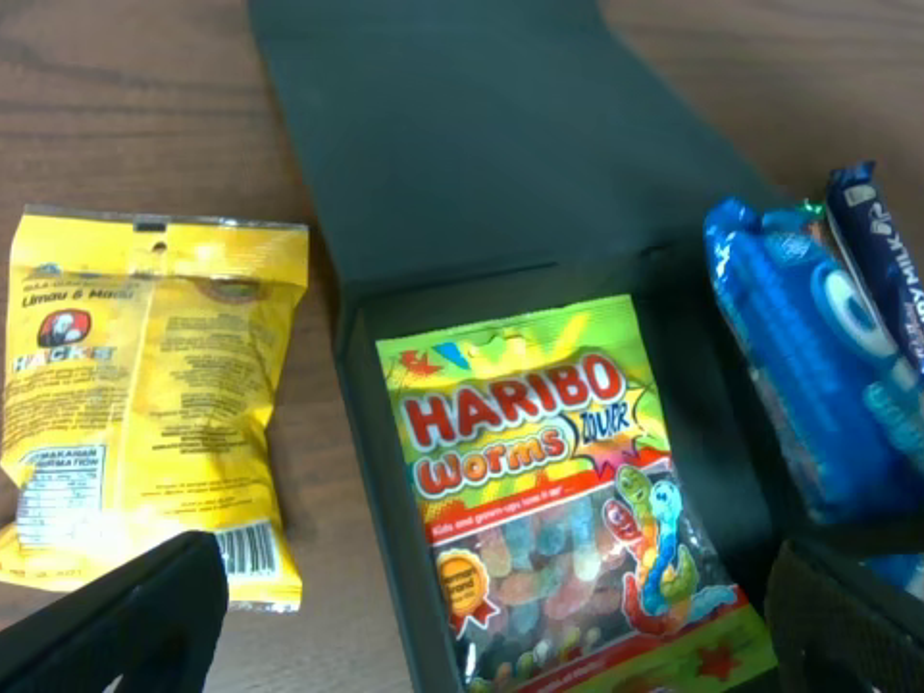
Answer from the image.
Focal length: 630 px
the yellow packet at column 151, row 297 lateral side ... left
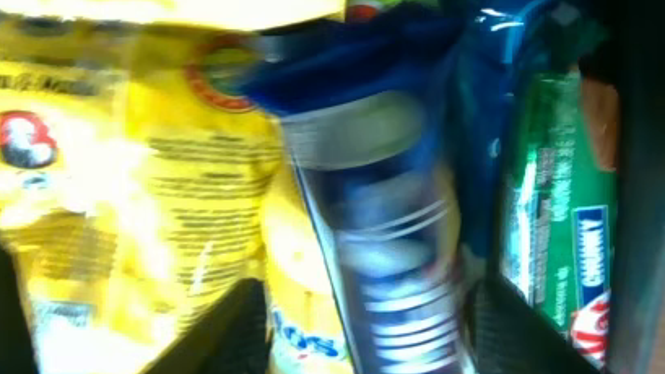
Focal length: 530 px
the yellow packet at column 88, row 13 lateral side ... left
